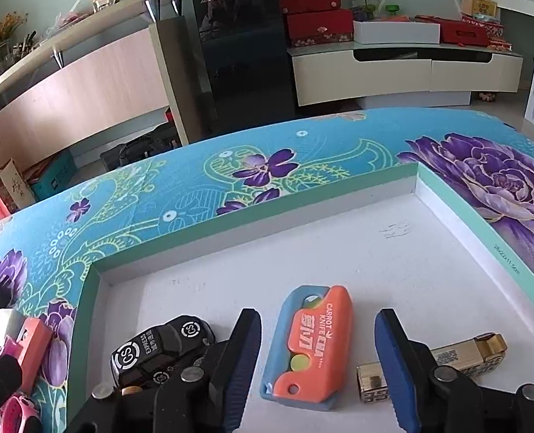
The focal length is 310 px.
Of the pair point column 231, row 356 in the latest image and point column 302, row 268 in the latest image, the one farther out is point column 302, row 268 in the latest image.
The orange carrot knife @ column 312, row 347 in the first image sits 14 centimeters from the camera.
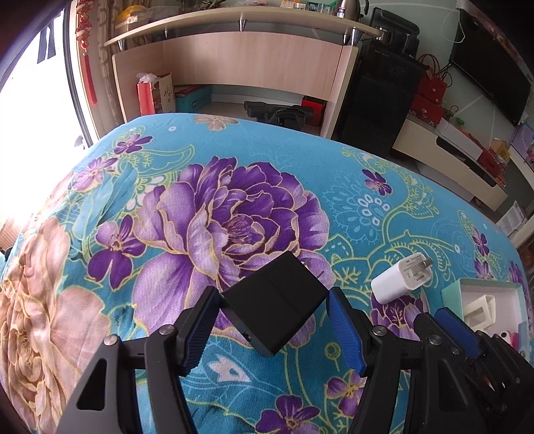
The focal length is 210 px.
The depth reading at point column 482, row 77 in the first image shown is 117 centimeters.
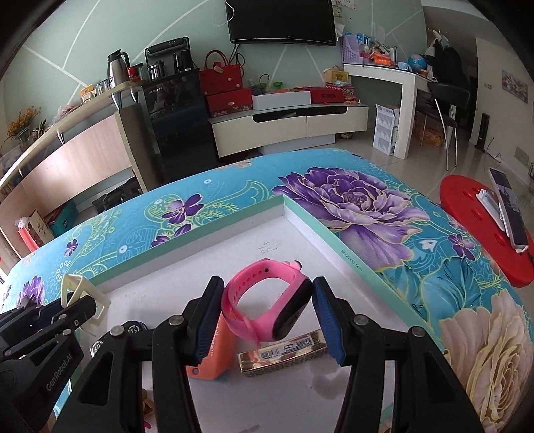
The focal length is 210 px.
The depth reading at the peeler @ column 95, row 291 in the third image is 13 centimeters.
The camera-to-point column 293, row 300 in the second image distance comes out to 10 centimeters.
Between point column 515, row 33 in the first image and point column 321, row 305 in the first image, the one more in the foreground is point column 321, row 305 in the first image.
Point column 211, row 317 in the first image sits 19 centimeters from the camera.
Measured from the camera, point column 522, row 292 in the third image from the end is 13 centimeters away.
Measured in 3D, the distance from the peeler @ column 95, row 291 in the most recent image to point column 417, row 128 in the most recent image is 259 centimeters.
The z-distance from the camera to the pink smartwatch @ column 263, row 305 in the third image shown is 17 centimeters.
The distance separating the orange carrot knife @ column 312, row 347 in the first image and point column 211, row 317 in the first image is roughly 8 centimeters.
